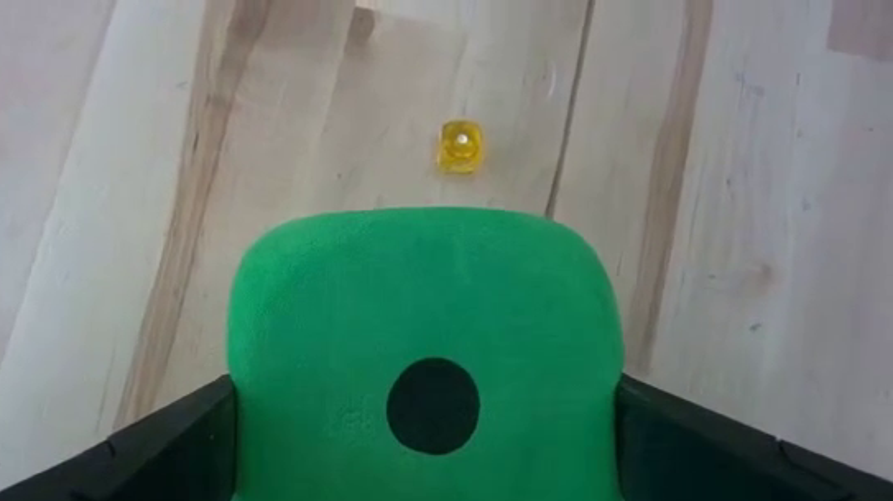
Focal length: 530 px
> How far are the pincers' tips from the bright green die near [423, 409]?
1.3 cm
